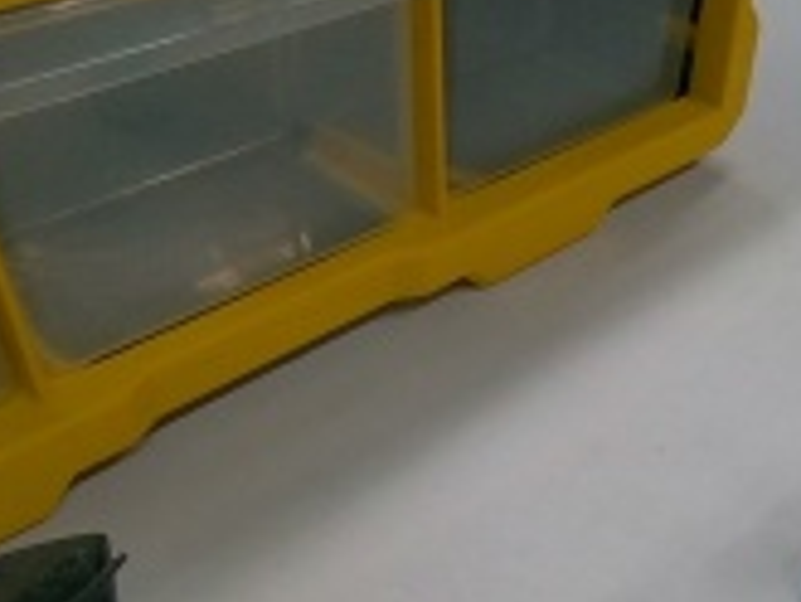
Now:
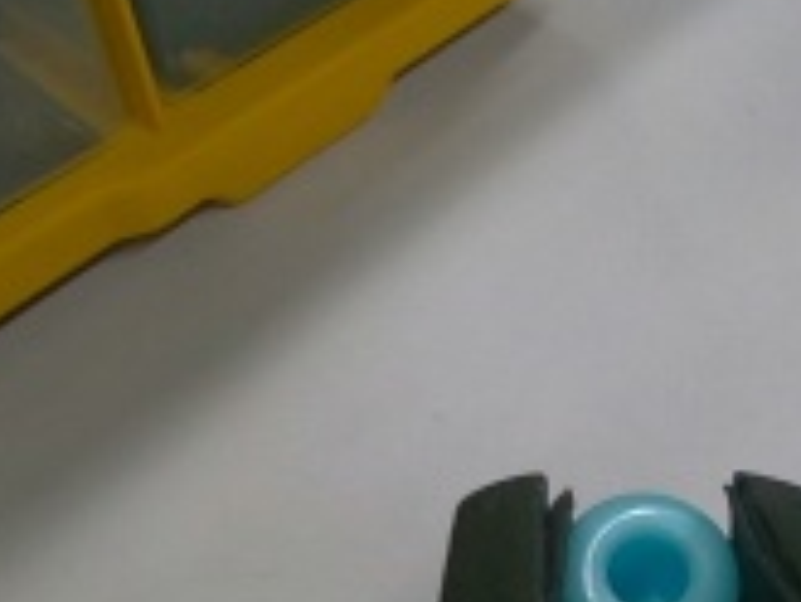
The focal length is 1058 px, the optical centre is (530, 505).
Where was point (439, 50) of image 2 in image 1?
[644, 191]
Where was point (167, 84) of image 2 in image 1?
[448, 182]
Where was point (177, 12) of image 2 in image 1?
[467, 127]
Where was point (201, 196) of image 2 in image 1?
[462, 273]
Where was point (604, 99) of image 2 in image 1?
[784, 233]
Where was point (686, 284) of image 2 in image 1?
out of view
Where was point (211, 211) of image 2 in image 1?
[462, 290]
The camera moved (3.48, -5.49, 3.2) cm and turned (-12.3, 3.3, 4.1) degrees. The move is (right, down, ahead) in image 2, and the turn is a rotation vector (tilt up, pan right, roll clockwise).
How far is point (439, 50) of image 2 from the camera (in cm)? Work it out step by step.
Match in image 1: (644, 191)
Lens distortion: small
Corrected for the turn = (644, 191) rotated by (12.3, -3.3, -4.1) degrees = (557, -81)
Disparity in y = -81 - 50 = -131 px
Pixels from centre = -81 - 505 = -586 px
Depth = (focal length * move down - pixels from centre * move ahead) / disparity = (1058 * (-5.49) - (-586) * 3.2) / (-131) = (-5808.42 - (-1875.2)) / (-131) = -3933.22 / (-131) = 30.0 cm
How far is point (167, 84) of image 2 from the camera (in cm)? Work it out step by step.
Match in image 1: (448, 182)
Lens distortion: small
Corrected for the turn = (448, 182) rotated by (12.3, -3.3, -4.1) degrees = (341, -81)
Disparity in x = 341 - 167 = 174 px
Pixels from centre = 341 - 530 = -189 px
Depth = (focal length * move right - pixels from centre * move ahead) / disparity = (1058 * 3.48 - (-189) * 3.2) / 174 = (3681.84 - (-604.8)) / 174 = 4286.64 / 174 = 24.6 cm
